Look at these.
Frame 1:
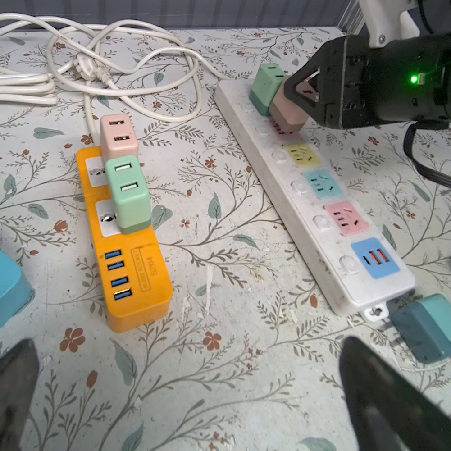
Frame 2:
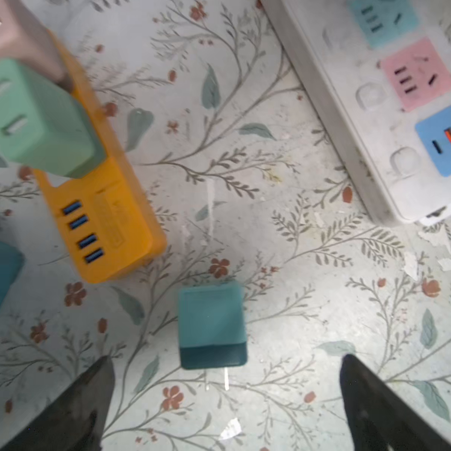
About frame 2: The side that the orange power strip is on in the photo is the left.
